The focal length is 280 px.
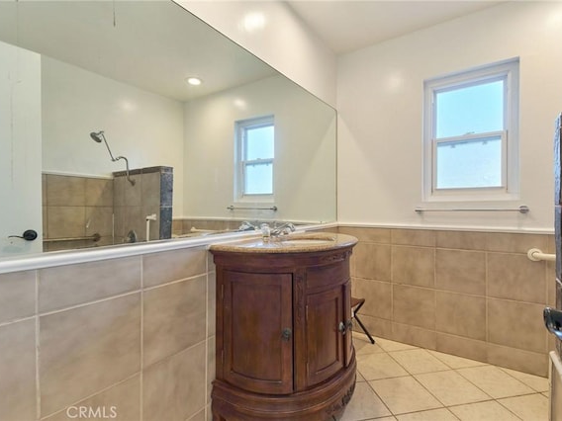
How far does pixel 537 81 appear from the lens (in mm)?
1859

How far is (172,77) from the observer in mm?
1790

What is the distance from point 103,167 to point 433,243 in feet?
7.67

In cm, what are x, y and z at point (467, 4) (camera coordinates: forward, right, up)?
(199, 133, 148)

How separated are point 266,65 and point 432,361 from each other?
8.04ft

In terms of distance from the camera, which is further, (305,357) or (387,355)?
(387,355)

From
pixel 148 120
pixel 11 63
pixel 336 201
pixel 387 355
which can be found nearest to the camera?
pixel 11 63

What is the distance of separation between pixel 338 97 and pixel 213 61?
1.33 metres

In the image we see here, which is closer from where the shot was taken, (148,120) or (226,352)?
(226,352)

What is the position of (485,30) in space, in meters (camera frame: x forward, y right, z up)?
(2.02, 1.49, 1.32)

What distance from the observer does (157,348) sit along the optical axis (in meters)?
1.17

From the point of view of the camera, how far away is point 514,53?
76.0 inches

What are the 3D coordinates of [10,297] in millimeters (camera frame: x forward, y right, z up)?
(815, -770, -249)

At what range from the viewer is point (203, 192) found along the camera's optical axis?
191 centimetres

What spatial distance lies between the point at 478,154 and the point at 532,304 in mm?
1111

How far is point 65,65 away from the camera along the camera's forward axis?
4.80 feet

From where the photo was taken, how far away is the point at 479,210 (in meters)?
2.04

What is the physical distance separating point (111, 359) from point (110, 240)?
49cm

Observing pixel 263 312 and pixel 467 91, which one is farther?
pixel 467 91

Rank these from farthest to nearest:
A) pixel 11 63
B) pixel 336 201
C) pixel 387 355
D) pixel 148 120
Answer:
pixel 336 201
pixel 387 355
pixel 148 120
pixel 11 63

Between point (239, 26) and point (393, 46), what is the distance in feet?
4.73

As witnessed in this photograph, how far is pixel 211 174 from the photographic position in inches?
79.1

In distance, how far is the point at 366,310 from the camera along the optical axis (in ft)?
8.23
